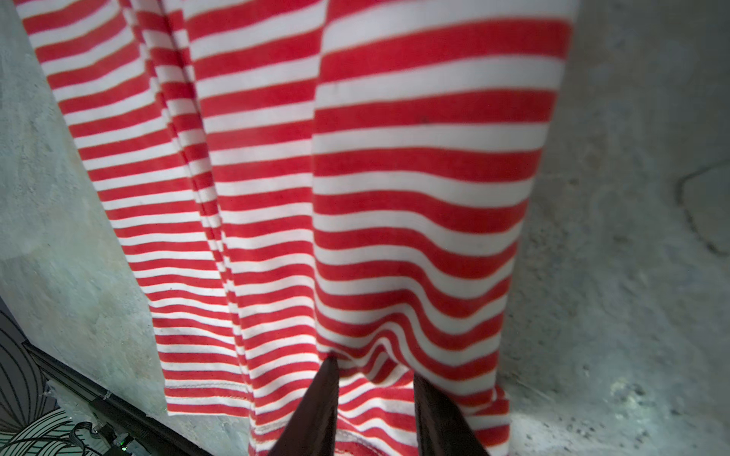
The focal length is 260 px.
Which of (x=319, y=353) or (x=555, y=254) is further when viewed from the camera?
(x=319, y=353)

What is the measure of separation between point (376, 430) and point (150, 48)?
153mm

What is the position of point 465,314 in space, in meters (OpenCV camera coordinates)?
(0.024, 0.022, 0.067)

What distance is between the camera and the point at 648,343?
0.07 m

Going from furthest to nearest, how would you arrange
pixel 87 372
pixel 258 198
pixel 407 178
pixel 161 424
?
1. pixel 87 372
2. pixel 161 424
3. pixel 258 198
4. pixel 407 178

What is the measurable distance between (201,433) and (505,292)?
0.931 ft

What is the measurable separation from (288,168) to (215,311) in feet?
0.29

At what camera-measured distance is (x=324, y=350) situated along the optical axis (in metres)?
0.09

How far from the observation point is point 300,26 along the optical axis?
64 mm

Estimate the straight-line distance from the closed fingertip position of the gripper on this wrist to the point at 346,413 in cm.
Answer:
3.2

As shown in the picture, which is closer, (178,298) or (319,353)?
(319,353)

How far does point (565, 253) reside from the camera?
65 mm

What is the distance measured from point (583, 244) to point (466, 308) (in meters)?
0.03

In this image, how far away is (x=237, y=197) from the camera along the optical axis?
0.09 m

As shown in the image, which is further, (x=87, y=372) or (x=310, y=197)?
(x=87, y=372)

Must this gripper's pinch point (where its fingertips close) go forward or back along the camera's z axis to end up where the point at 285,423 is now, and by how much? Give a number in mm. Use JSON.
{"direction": "back", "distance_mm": 31}

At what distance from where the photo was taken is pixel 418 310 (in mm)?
75

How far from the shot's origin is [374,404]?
103 mm

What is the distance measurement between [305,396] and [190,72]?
0.336 ft

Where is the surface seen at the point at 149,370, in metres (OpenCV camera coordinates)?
(-0.192, 0.116, 0.218)

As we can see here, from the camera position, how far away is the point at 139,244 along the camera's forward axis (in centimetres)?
12.5

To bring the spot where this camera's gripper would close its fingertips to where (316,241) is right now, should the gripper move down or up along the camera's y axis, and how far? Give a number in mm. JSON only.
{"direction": "up", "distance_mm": 45}

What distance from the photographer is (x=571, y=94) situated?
0.178 feet

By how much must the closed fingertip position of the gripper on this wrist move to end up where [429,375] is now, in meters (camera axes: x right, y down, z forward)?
(0.018, -0.009, -0.019)

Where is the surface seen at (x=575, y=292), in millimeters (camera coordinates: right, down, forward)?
(53, 17, 67)

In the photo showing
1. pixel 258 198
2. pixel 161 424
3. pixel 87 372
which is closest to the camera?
pixel 258 198
